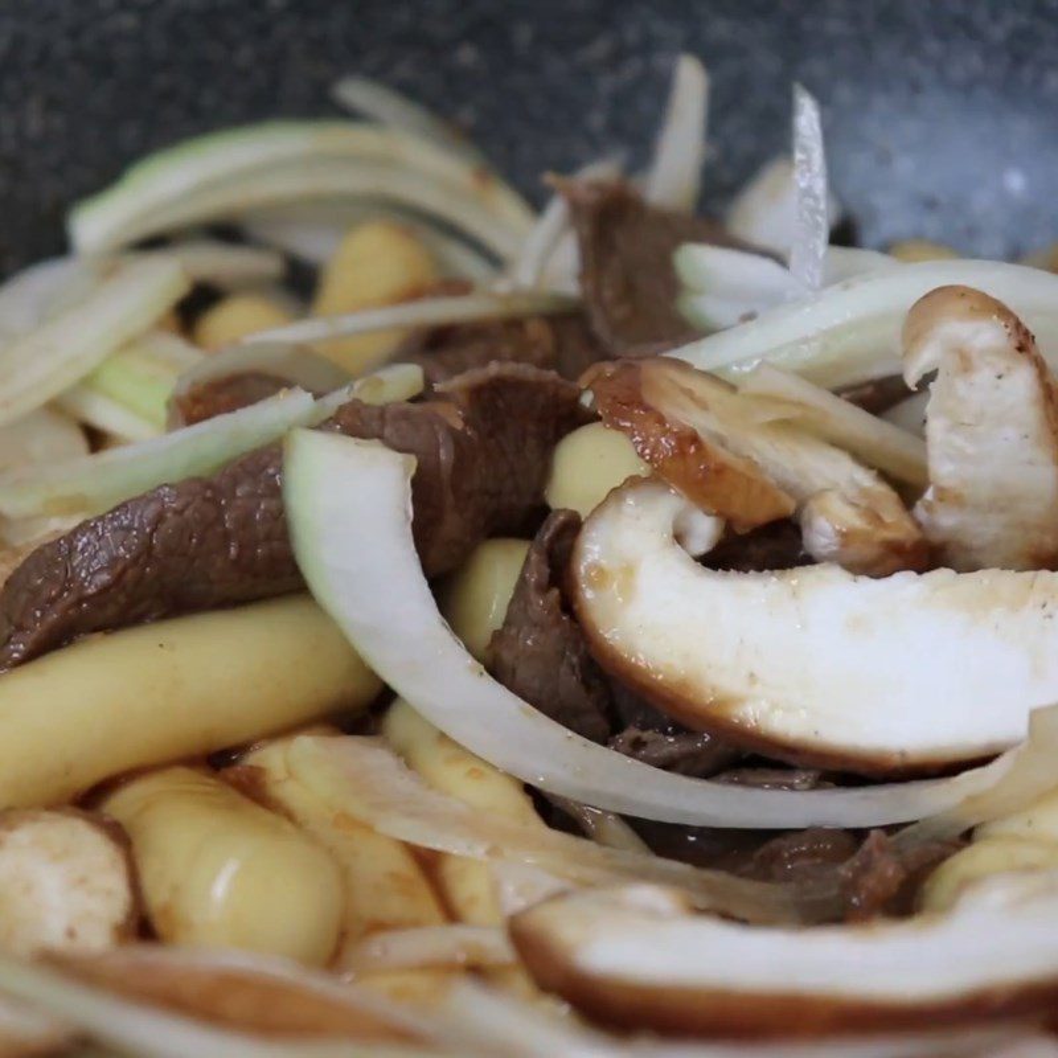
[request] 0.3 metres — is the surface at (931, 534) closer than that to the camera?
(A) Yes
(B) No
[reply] (A) Yes
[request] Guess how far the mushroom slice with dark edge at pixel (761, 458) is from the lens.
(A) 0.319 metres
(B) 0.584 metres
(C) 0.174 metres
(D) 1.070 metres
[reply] (C) 0.174 metres
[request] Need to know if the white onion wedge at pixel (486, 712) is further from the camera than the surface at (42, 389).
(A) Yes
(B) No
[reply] (B) No
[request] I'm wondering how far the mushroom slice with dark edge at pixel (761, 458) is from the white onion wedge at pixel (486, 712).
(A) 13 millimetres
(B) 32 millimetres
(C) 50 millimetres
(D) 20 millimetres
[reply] (B) 32 millimetres
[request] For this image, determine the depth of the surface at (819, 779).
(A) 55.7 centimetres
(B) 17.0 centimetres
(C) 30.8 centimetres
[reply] (B) 17.0 centimetres
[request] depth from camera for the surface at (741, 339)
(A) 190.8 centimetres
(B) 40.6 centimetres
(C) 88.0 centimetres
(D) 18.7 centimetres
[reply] (D) 18.7 centimetres
